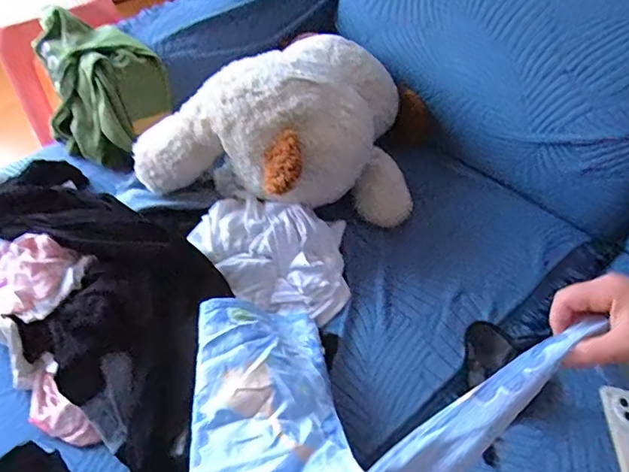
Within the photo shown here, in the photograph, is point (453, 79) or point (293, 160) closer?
point (293, 160)

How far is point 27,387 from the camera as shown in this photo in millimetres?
750

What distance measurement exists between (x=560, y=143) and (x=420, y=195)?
0.913ft

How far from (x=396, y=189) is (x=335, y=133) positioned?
0.223 meters

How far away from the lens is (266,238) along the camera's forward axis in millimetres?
836

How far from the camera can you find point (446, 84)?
41.43 inches

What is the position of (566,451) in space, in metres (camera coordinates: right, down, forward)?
(0.355, 0.304, 0.689)

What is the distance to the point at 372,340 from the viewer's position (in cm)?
79.0

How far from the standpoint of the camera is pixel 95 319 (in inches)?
29.06

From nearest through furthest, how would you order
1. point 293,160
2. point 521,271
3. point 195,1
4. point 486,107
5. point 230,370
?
point 230,370
point 293,160
point 521,271
point 486,107
point 195,1

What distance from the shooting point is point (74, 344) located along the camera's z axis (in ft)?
2.374

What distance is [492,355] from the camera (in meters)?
0.771

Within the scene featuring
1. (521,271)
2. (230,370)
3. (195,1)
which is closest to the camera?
(230,370)

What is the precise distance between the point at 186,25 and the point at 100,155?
356 mm

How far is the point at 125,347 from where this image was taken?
0.736 m

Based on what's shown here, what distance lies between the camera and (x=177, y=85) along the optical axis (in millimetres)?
1100

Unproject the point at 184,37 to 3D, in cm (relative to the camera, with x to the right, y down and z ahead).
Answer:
(-28.5, -43.5, 107.4)

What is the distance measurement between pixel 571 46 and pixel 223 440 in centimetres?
86.8

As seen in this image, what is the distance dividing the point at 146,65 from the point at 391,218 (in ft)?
1.939

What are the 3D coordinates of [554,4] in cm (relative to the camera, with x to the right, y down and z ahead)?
(43.0, -41.4, 87.5)

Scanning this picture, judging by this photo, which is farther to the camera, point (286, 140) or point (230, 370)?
point (286, 140)

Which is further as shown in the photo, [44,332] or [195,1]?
[195,1]

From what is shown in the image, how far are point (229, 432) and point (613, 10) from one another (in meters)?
0.898
